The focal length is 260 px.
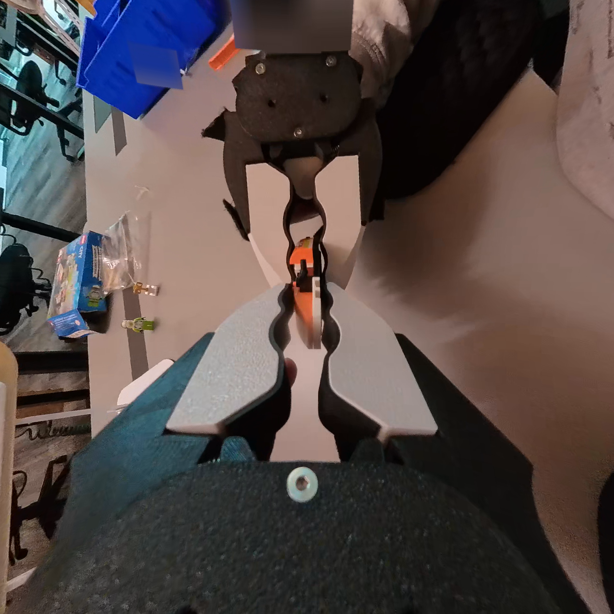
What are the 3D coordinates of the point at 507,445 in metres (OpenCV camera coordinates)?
(0.048, 0.033, 0.061)

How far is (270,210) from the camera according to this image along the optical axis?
15.6cm

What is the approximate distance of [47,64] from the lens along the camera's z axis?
357.7 cm

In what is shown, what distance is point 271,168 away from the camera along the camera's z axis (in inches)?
6.06

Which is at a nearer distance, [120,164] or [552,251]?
[552,251]

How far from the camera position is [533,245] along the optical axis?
194 mm

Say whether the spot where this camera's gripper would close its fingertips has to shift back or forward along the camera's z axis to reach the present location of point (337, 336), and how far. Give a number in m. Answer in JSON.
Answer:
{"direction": "back", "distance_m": 0.050}

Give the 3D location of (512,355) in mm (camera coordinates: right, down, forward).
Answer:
(153, 36, 191)

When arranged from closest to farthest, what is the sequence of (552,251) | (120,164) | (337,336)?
(337,336)
(552,251)
(120,164)

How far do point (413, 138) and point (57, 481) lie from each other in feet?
8.508

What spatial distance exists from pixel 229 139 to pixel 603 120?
235 millimetres

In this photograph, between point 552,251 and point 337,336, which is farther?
point 552,251

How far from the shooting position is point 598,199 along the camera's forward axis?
7.07 inches

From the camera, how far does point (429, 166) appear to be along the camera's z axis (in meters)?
0.225

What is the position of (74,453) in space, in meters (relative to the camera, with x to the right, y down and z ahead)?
(-1.686, 1.063, 1.872)

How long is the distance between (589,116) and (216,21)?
588mm

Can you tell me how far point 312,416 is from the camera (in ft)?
0.865

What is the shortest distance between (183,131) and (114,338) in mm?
402

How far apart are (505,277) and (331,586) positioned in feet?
0.757

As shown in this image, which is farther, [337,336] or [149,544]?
[337,336]

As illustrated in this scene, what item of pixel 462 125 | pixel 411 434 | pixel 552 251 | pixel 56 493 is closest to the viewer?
pixel 411 434

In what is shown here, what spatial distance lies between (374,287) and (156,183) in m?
0.473

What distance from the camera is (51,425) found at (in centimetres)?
211.1

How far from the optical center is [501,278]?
0.201m

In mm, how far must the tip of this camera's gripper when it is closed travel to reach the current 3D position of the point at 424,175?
173

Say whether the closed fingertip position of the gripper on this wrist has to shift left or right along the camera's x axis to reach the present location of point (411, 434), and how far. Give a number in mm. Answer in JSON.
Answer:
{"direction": "right", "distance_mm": 27}

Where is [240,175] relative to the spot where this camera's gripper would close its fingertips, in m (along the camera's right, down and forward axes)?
(-0.039, -0.070, 0.012)
